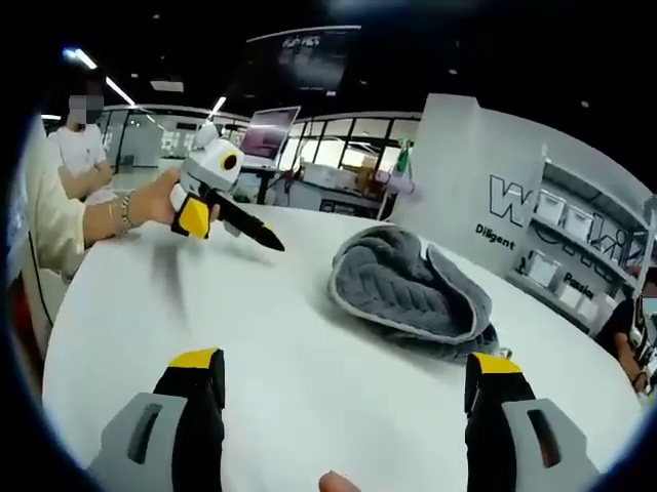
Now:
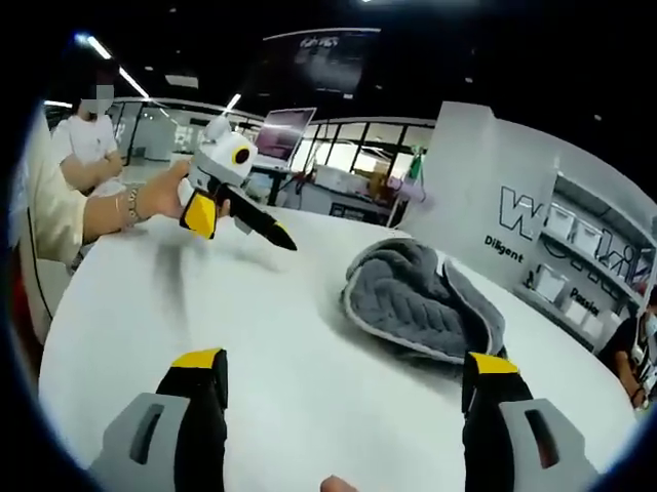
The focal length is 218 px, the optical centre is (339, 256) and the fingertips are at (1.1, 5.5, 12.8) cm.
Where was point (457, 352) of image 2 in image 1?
[442, 330]
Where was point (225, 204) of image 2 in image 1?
[215, 209]
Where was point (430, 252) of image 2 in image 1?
[413, 238]
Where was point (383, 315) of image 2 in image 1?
[368, 298]
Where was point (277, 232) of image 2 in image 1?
[266, 233]
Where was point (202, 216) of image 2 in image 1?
[196, 218]
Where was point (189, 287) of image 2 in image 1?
[187, 288]
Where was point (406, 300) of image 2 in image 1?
[390, 284]
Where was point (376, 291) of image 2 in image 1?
[361, 276]
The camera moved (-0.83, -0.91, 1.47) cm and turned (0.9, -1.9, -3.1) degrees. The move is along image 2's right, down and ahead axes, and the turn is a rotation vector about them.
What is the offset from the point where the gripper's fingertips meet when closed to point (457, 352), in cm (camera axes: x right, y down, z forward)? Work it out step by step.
Same point in image 1: (442, 330)
Lens distortion: too large to triangulate
Depth ≈ 18.0 cm
Right of the camera ≈ 11.7 cm
Down from the camera ≈ 9.5 cm
Offset = (right, down, depth) - fingertips = (11.7, 9.5, 18.0) - (1.1, 5.5, 12.8) = (10.6, 4.0, 5.2) cm
Between the fingers? no
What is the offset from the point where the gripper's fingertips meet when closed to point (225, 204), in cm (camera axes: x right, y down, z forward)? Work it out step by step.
Same point in image 1: (215, 209)
Lens distortion: too large to triangulate
Depth ≈ 26.4 cm
Right of the camera ≈ -15.8 cm
Down from the camera ≈ -7.2 cm
Offset = (right, down, depth) - fingertips = (-15.8, -7.2, 26.4) - (1.1, 5.5, 12.8) = (-16.9, -12.7, 13.6) cm
Between the fingers? no
